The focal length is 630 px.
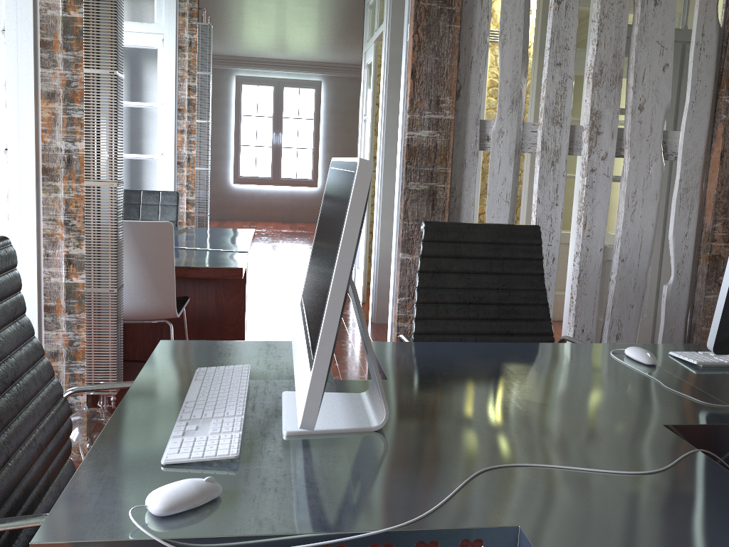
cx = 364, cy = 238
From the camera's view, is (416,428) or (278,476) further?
(416,428)

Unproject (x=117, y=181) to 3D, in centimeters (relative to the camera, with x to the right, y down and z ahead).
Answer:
(-93, -21, 238)

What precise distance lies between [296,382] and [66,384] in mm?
1645

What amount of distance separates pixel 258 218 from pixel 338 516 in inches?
447

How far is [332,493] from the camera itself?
0.91m

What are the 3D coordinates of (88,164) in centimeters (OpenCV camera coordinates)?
(-100, -26, 228)

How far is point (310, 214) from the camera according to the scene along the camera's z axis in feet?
39.8

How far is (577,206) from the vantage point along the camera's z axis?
4.10 meters

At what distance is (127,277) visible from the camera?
2.76 meters

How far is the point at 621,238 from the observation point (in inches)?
101

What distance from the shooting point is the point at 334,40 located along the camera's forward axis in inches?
373

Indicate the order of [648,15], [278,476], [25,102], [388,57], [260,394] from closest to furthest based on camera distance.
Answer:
[278,476] → [260,394] → [25,102] → [648,15] → [388,57]

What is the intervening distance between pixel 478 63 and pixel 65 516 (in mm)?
2048

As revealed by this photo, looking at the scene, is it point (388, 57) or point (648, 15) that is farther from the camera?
point (388, 57)

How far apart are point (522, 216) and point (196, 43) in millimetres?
3039

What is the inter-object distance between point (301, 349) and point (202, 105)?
451cm

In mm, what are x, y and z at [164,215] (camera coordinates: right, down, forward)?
(-1533, -174, 4821)

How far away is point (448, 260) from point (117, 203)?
4.02 ft

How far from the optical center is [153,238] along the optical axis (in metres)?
2.71

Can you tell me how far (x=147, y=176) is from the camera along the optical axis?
18.6ft

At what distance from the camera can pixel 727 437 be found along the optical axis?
1245mm

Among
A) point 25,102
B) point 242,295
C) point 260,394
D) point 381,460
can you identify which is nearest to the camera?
point 381,460
